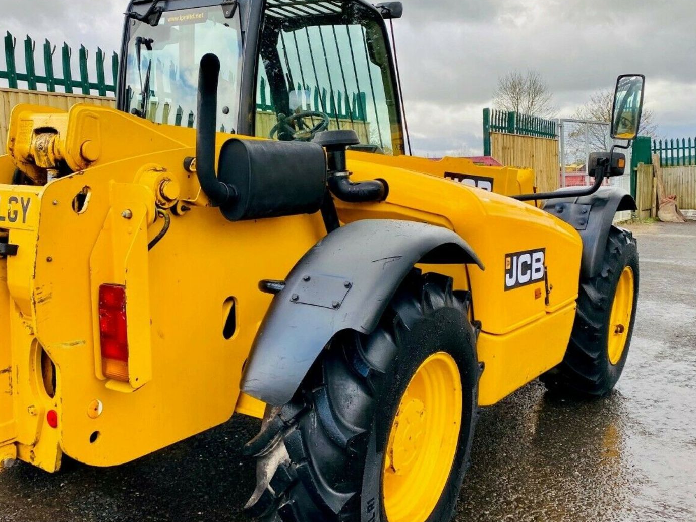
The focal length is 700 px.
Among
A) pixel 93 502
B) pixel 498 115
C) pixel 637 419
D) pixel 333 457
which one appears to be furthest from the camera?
pixel 498 115

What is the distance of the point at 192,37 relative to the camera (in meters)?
3.29

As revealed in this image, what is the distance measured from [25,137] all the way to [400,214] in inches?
55.2

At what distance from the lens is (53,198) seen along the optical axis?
72.8 inches

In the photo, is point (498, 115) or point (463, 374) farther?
point (498, 115)

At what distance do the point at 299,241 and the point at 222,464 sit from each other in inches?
55.2

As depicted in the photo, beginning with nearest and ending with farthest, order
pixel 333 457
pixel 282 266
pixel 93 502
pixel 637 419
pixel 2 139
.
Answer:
pixel 333 457
pixel 282 266
pixel 93 502
pixel 637 419
pixel 2 139

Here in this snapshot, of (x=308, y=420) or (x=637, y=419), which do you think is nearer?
(x=308, y=420)

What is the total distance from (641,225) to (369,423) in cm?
1803

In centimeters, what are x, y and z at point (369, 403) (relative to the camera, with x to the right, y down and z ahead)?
(7, 44, 214)

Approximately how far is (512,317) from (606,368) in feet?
5.30

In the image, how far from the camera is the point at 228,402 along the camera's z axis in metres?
2.41

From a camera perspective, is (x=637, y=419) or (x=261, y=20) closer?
(x=261, y=20)

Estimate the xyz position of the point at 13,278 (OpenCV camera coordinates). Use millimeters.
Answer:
(-983, 50, 2033)

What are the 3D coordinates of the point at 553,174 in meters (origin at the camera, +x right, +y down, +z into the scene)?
(4.60, -1.94, 16.03)

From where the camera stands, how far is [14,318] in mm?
2136

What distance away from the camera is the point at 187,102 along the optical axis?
332 cm

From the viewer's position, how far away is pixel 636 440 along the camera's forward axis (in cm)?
387

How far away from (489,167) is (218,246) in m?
2.57

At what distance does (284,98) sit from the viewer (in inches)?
122

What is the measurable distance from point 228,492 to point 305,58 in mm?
2004

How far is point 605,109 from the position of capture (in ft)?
91.8

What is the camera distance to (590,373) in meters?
4.26
